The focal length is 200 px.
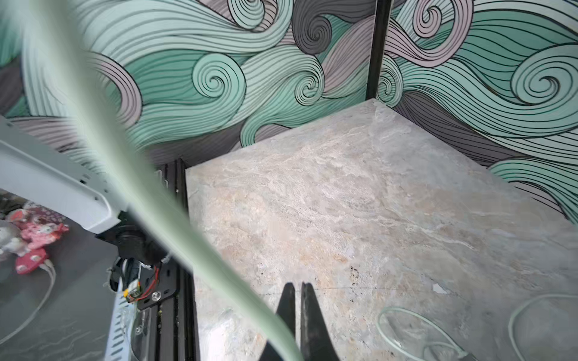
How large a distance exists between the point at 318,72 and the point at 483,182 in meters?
0.54

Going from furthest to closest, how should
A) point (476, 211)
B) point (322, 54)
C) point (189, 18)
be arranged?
point (322, 54)
point (189, 18)
point (476, 211)

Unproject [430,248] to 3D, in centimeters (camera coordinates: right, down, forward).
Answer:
(25.7, 12.9, 39.2)

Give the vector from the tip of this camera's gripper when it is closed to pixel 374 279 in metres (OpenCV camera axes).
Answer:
(0.141, 0.122, 0.275)

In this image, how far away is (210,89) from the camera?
58.3 centimetres

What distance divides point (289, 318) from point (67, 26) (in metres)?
0.12

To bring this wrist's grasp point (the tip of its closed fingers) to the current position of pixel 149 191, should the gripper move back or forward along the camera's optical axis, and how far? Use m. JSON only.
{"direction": "back", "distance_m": 0.040}

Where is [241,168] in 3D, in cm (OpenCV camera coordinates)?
(-16.5, -2.7, 60.6)

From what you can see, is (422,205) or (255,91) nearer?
(422,205)

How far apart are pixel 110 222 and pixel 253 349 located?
0.29 meters

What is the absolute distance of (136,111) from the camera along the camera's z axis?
0.54 meters

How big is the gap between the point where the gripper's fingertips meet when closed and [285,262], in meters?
0.33

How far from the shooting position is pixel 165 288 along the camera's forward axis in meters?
0.39

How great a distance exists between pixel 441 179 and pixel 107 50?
2.690 ft

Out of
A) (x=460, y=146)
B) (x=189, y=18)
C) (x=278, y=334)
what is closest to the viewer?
(x=278, y=334)

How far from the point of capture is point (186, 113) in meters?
0.59

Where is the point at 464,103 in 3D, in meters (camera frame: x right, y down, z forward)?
(0.431, -0.181, 0.526)

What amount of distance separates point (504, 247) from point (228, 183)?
0.62m

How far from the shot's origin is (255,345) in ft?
1.07

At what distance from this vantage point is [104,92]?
0.49 m

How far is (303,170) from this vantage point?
570mm

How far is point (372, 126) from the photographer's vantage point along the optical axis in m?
0.67

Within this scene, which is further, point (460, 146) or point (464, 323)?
point (460, 146)

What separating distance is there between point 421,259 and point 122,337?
1.797 feet

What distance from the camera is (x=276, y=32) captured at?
1.852 ft

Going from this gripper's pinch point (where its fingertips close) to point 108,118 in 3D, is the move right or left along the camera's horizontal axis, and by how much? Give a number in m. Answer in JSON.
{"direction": "left", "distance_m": 0.046}

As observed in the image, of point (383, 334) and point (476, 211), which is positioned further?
point (476, 211)
